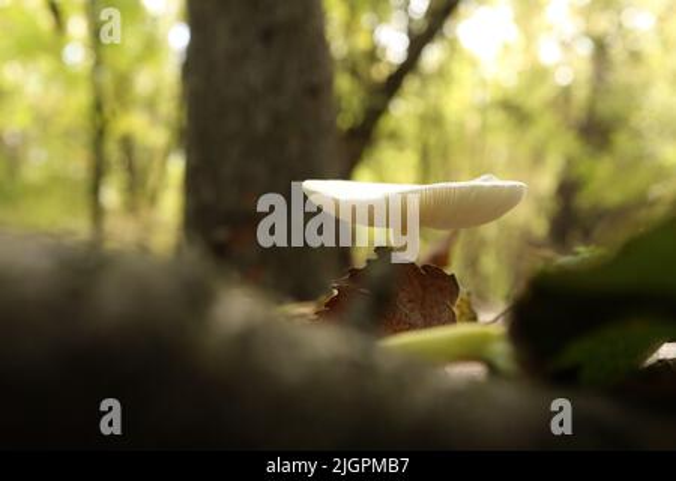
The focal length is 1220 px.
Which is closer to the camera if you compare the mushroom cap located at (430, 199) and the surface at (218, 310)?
the surface at (218, 310)
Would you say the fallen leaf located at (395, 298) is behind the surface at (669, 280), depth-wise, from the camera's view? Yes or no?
yes
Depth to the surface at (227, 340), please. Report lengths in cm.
27.2cm
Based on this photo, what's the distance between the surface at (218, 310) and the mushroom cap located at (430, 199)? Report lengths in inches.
7.5in
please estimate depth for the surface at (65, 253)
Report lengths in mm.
273mm
